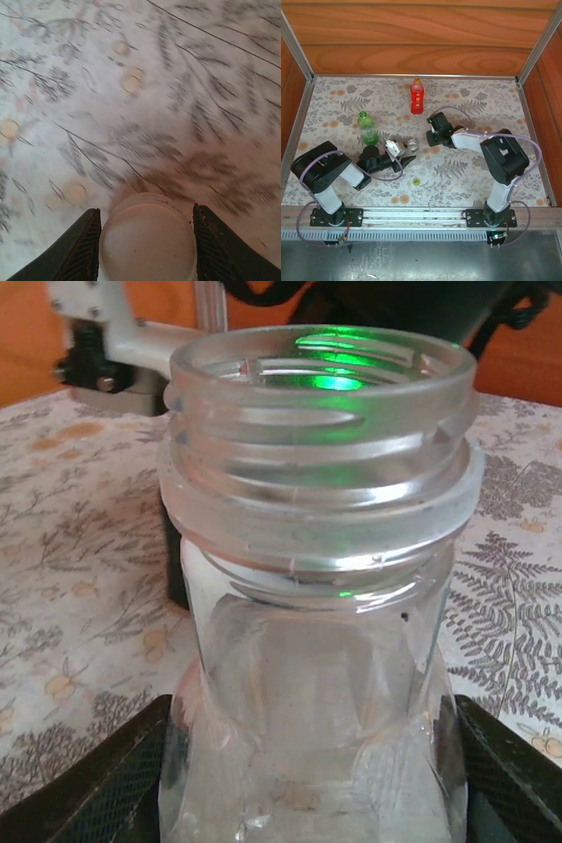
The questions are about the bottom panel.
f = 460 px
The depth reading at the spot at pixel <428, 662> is 219 millimetres.
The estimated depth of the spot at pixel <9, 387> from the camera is 554 millimetres.
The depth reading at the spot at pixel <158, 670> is 220 millimetres.
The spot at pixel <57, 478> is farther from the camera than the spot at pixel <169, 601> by 117 millimetres.
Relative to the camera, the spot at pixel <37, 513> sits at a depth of 333 millimetres.
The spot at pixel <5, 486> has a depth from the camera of 364 millimetres.
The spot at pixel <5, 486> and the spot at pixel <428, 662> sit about 339 millimetres from each other.
